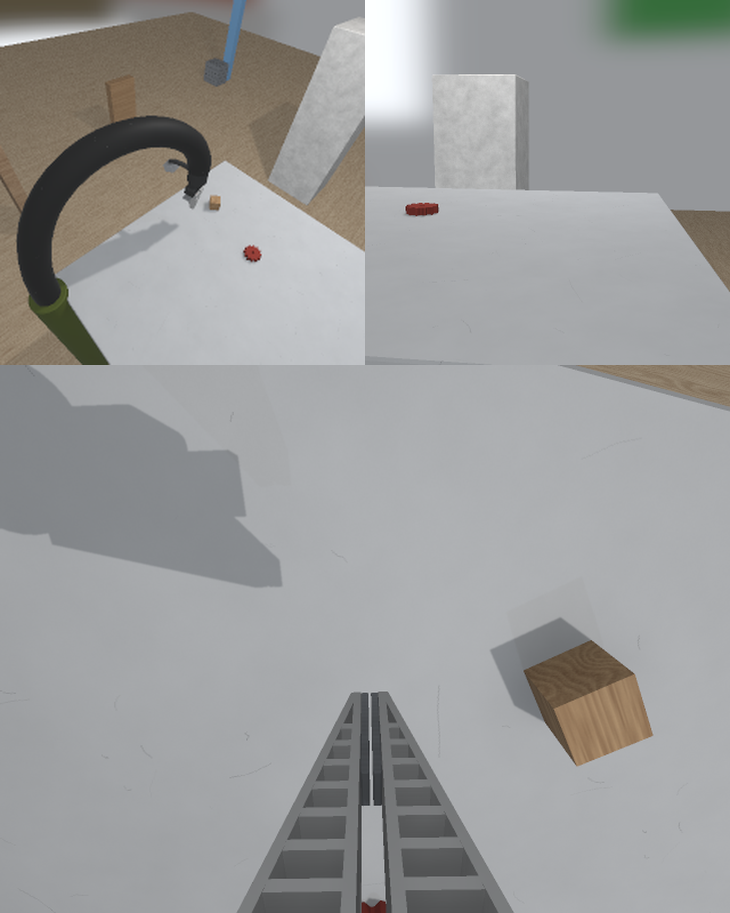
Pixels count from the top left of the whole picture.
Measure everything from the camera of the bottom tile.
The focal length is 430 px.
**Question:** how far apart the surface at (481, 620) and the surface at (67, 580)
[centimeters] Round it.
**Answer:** approx 19 cm

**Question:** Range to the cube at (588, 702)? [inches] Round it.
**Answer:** Somewhere near 7 in.

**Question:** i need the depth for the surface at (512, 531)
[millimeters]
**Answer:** Estimated at 190 mm.

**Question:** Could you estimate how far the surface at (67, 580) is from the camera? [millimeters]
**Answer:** It's 191 mm away.

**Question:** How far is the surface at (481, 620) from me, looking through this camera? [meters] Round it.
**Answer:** Roughly 0.21 m from the viewpoint.

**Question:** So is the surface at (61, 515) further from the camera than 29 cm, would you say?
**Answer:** no

